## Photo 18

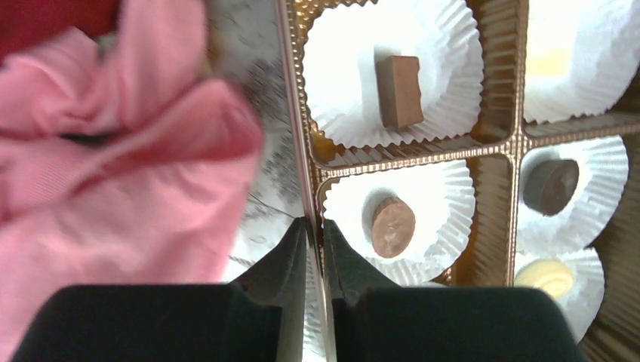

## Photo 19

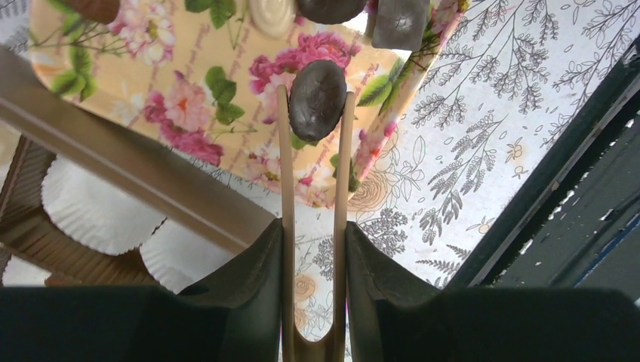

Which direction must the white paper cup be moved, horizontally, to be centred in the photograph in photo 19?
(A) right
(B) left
A
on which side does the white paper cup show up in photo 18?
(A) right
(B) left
A
